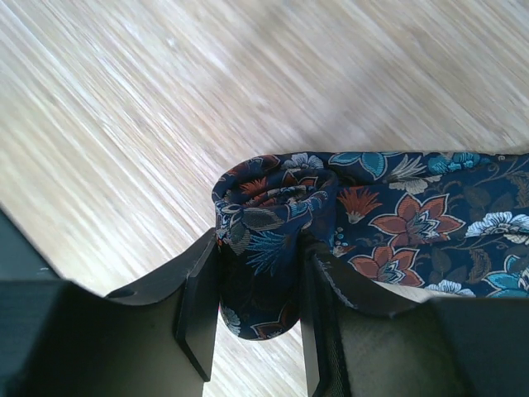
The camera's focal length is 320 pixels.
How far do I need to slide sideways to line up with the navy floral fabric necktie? 0.08 m to the right
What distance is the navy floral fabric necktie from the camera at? roughly 0.15 m
